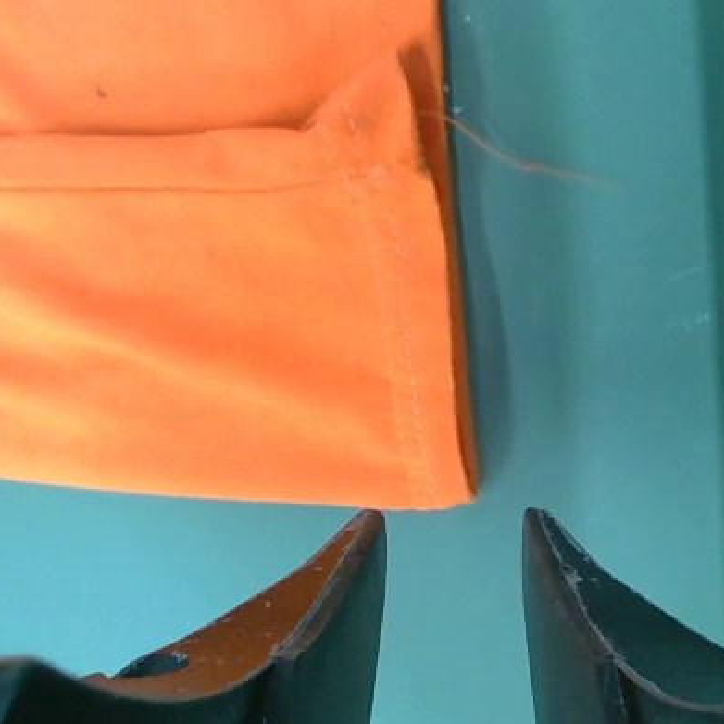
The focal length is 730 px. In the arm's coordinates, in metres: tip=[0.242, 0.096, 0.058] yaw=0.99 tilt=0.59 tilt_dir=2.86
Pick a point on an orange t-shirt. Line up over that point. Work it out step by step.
Orange t-shirt: at (167, 276)
Spot straight below the gripper: (489, 441)
Offset right in the picture ≈ -0.084 m
Offset up in the picture ≈ 0.042 m
Picture right, in the arm's axes = (cos(yaw), sin(yaw)) = (cos(0.99), sin(0.99)) = (0.549, 0.836)
Picture up, in the arm's axes = (-sin(yaw), cos(yaw)) = (-0.836, 0.549)
Move = offset right · picture right + offset up · picture up = -0.084 · (0.549, 0.836) + 0.042 · (-0.836, 0.549) = (-0.081, -0.047) m
New position = tip + move = (0.242, 0.096) + (-0.081, -0.047) = (0.161, 0.049) m
Length of the move = √((-0.081)² + (-0.047)²) = 0.094 m
Lined up before the move (within 0.02 m)? 0.094 ≥ 0.02, so no
